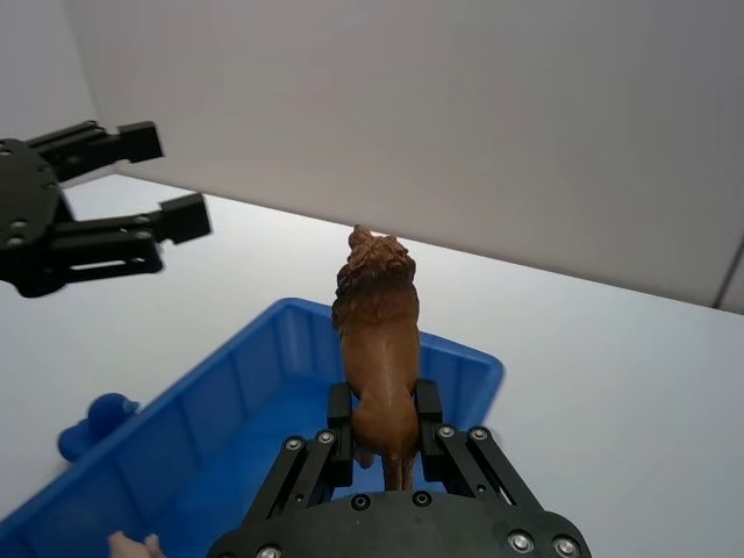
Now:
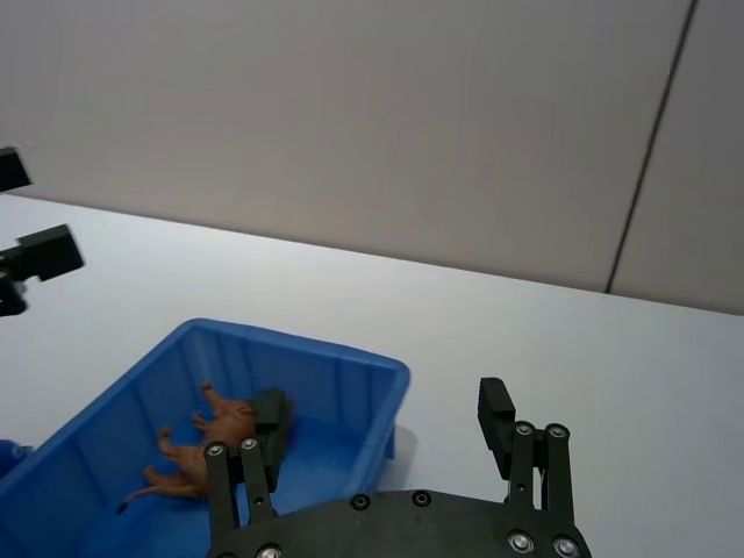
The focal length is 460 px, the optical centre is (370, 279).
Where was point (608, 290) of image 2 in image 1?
[717, 304]
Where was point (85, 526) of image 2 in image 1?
[182, 480]
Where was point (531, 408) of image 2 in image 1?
[628, 423]
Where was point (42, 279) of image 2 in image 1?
[175, 243]
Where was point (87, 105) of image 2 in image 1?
[197, 95]
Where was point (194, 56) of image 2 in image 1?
[299, 48]
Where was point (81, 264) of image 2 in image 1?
[208, 232]
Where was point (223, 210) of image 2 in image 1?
[313, 199]
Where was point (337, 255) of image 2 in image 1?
[423, 249]
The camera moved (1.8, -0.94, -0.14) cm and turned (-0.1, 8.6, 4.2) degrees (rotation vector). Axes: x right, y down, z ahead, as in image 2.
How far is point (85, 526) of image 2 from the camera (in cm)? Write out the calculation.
Same point in image 1: (182, 480)
Lens distortion: small
Corrected for the turn = (182, 480) rotated by (0.1, -8.6, -4.2) degrees = (113, 511)
Parallax in x = 113 - 85 = 28 px
Pixels from centre = 113 - 370 = -257 px
Depth = (focal length * move right - pixels from centre * move ahead) / parallax = (460 * 1.8 - (-257) * (-0.14)) / 28 = (828 - 35.98) / 28 = 792.02 / 28 = 28.3 cm
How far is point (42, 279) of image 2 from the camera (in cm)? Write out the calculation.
Same point in image 1: (175, 243)
Lens distortion: small
Corrected for the turn = (175, 243) rotated by (0.1, -8.6, -4.2) degrees = (85, 257)
Parallax in x = 85 - 42 = 43 px
Pixels from centre = 85 - 370 = -285 px
Depth = (focal length * move right - pixels from centre * move ahead) / parallax = (460 * 1.8 - (-285) * (-0.14)) / 43 = (828 - 39.9) / 43 = 788.1 / 43 = 18.3 cm
